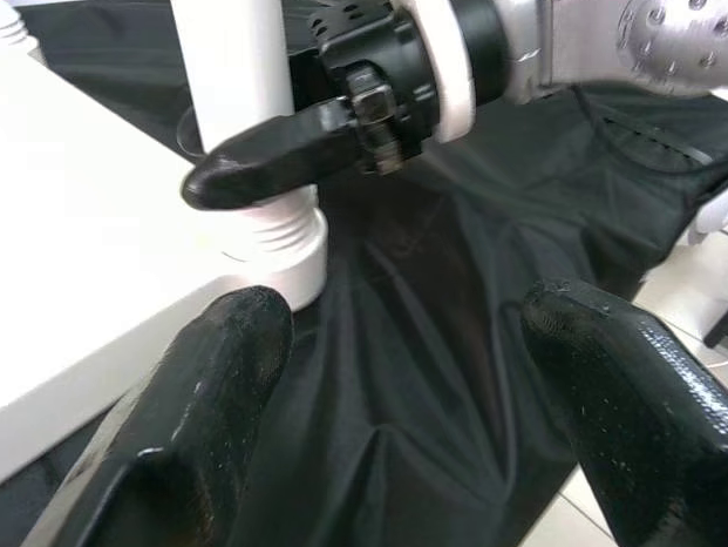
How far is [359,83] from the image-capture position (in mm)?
153

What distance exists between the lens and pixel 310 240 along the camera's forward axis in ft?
0.665

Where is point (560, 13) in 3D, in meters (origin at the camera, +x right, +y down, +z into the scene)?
(0.067, -0.088, 0.159)

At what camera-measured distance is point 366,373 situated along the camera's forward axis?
20.0 cm

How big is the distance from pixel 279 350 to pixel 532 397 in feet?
0.456

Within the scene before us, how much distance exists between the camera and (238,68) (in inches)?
6.20

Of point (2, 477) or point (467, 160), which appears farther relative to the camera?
point (467, 160)

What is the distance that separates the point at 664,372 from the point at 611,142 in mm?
330

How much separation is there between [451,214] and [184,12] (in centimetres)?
16.9

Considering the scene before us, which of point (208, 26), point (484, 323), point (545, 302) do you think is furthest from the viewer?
point (484, 323)

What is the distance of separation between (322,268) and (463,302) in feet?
0.226

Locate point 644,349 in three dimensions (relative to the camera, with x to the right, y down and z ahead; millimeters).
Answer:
(39, 11, 66)

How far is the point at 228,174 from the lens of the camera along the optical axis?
158mm

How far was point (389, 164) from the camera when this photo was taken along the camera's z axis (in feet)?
0.562

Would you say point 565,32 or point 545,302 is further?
point 565,32

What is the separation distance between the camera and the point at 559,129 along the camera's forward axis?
33.9cm

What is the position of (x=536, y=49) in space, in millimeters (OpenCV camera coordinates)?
(61, -79, 166)

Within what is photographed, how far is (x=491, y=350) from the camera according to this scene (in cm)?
20.9

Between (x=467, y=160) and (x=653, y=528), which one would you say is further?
(x=467, y=160)

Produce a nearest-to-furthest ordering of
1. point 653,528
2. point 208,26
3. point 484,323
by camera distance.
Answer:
point 653,528
point 208,26
point 484,323

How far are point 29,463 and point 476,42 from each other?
215mm

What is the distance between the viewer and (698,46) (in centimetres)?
15.3

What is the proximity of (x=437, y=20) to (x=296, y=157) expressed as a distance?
6.5 cm
